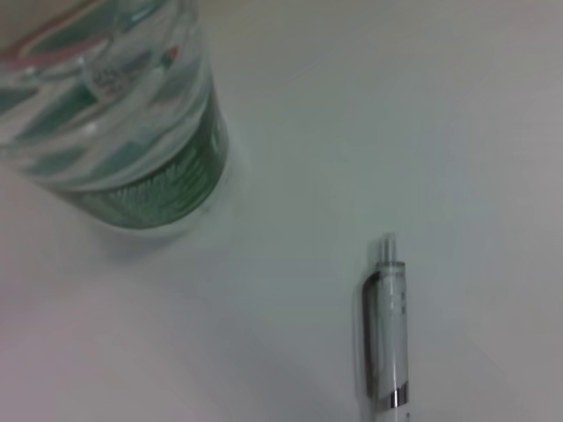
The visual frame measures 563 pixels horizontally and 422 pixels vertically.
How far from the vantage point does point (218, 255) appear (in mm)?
210

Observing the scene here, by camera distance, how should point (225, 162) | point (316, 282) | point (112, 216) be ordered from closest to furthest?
point (112, 216) < point (225, 162) < point (316, 282)

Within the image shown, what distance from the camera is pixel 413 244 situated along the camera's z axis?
211 mm

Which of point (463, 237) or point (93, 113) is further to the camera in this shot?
point (463, 237)

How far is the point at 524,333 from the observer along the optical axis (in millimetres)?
204

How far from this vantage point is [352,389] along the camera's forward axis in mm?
200

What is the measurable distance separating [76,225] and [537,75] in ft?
0.65

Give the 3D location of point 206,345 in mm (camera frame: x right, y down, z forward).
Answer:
(-26, 50, 203)

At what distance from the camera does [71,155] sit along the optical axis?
0.11 m

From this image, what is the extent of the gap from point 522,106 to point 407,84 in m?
0.05

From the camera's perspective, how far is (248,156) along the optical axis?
218mm

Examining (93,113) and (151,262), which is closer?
(93,113)

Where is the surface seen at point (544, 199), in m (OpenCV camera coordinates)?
(0.106, -0.006, 0.214)

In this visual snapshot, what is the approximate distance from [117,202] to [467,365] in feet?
0.46

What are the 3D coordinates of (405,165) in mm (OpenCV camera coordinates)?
(52, -19, 217)

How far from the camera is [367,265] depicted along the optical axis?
0.686 feet

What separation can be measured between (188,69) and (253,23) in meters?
0.12

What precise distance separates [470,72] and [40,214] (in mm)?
184

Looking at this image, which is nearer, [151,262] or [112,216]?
[112,216]

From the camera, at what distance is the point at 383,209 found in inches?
8.40

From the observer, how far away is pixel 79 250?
210mm

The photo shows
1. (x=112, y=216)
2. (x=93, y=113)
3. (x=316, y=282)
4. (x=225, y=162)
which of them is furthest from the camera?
(x=316, y=282)

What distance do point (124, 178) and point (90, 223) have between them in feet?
0.30
